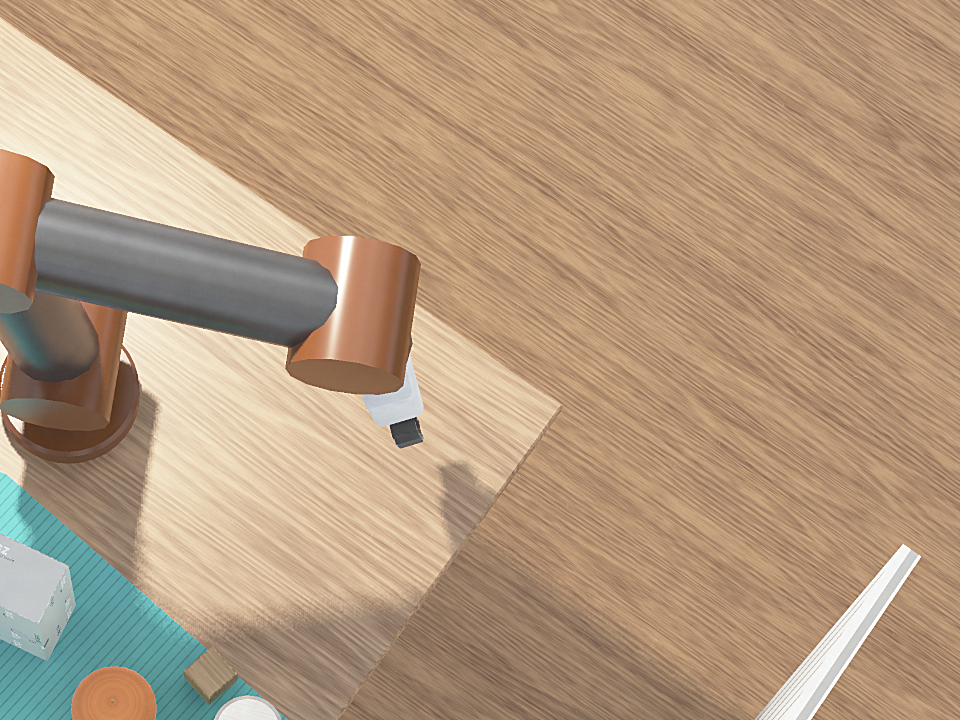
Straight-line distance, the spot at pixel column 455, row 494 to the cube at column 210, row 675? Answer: 0.30 m.
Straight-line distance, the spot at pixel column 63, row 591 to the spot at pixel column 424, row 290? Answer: 1.09 m.
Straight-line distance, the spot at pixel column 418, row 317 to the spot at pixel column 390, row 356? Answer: 0.44 m.
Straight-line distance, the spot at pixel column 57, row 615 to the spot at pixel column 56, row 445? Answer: 0.19 m.
